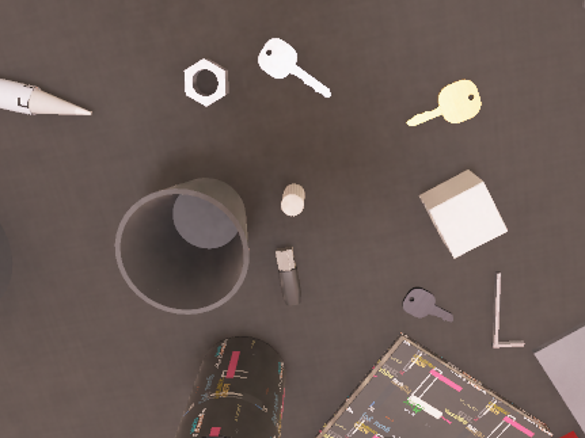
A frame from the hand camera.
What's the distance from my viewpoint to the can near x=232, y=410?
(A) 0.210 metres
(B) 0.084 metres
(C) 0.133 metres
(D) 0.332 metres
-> (D) 0.332 metres
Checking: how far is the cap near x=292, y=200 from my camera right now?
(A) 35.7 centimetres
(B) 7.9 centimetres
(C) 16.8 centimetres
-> (A) 35.7 centimetres
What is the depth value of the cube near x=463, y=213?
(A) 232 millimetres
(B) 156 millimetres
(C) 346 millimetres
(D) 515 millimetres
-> (C) 346 millimetres
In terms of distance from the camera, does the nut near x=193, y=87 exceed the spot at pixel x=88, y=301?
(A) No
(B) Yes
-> (A) No
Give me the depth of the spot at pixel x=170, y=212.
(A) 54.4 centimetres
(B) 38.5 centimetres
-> (B) 38.5 centimetres
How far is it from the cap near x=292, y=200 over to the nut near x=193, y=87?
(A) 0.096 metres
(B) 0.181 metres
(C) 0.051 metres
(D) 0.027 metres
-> (A) 0.096 metres
